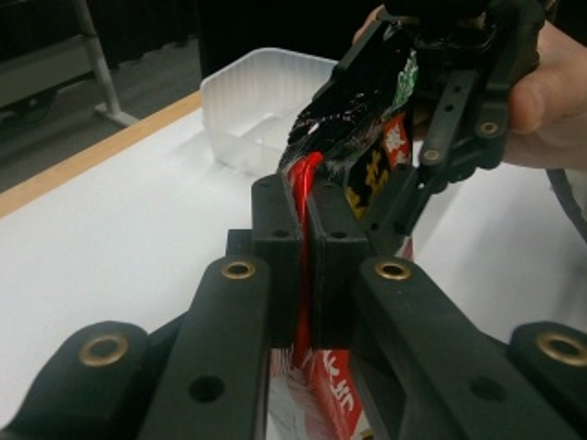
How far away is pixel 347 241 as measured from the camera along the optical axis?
0.080 meters

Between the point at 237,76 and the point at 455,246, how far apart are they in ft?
1.008

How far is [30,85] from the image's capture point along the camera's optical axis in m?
1.473

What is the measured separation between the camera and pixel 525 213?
417 millimetres

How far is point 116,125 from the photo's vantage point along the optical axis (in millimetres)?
1813

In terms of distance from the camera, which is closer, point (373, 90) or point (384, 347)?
point (384, 347)

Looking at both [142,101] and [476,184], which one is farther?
[142,101]

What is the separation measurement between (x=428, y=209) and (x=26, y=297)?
38.8 centimetres

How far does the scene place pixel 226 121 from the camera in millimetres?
477

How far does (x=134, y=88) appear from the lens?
2.114m

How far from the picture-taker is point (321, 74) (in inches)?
19.33

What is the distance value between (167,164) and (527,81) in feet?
1.308

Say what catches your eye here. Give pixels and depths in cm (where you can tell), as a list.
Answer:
- tray (265, 110): 53.5 cm
- red film (301, 195)

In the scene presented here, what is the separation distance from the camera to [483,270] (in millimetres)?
361

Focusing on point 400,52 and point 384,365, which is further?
point 400,52

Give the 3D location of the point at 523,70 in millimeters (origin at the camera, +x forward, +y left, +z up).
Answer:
(166, -92, 60)

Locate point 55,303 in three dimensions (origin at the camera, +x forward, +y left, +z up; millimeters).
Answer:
(324, 203, -71)

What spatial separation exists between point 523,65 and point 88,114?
2.109 metres
